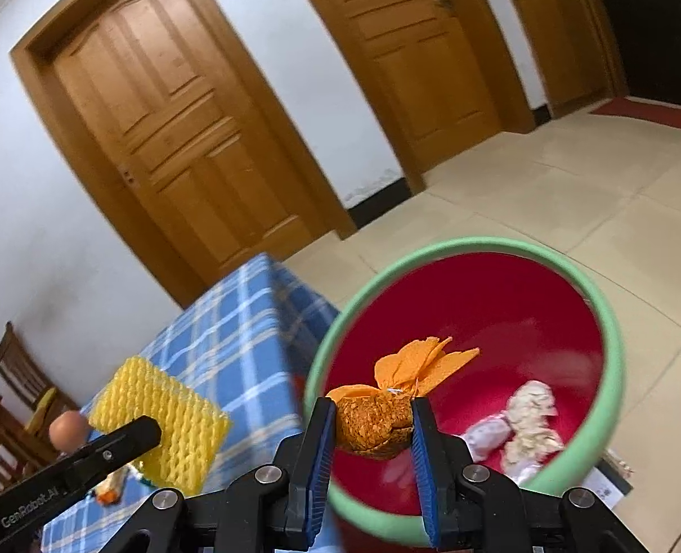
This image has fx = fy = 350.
- Could you estimate how far the spot at pixel (x=645, y=390) is from the camera in metres? Answer in JSON.
- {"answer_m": 0.50}
- What depth does the camera see the spot at pixel (x=577, y=507) at in metres? Answer in JSON.
- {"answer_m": 0.05}
- Depth of the spot at pixel (x=258, y=450) from the viewer in metres? Answer in JSON.
- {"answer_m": 0.22}
- please estimate depth for the spot at pixel (x=538, y=41)
Use metres. Answer in JSON.
- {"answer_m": 1.54}
